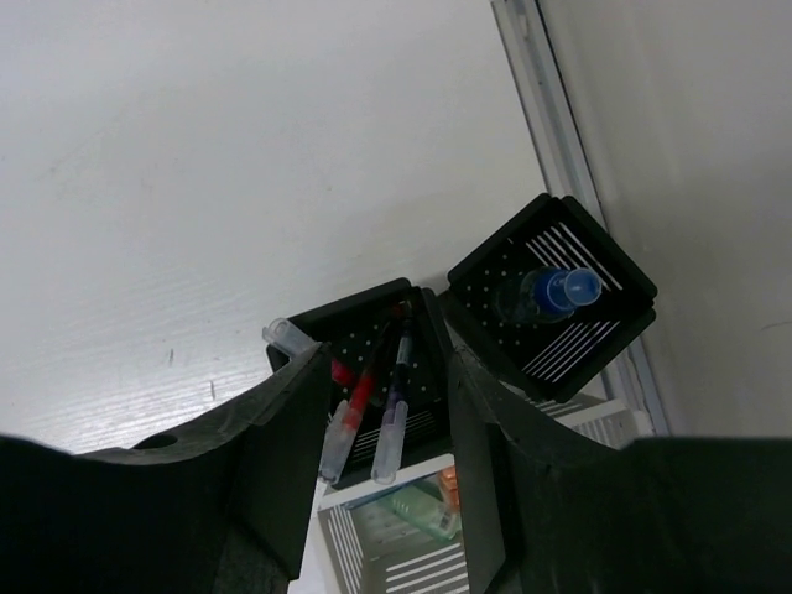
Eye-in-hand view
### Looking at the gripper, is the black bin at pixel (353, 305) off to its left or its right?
left

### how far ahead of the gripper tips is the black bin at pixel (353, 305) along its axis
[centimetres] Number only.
6.6

